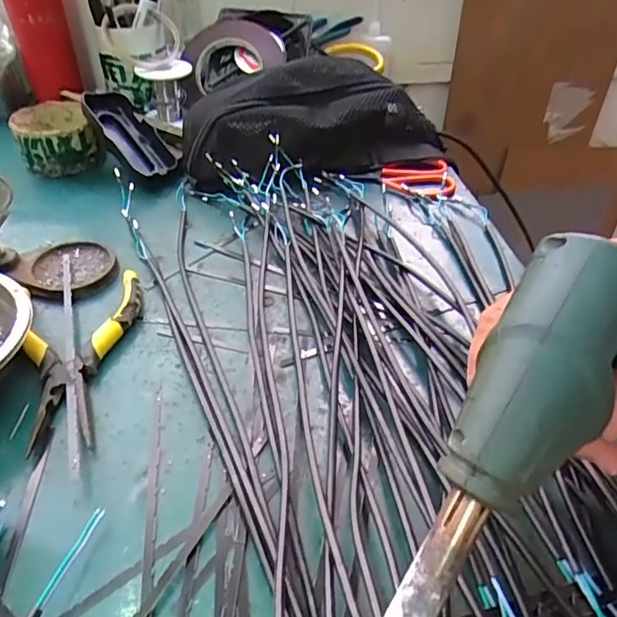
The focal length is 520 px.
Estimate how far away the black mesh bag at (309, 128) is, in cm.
51.9
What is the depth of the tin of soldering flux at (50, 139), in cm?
53.9
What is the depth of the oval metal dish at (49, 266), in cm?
42.0
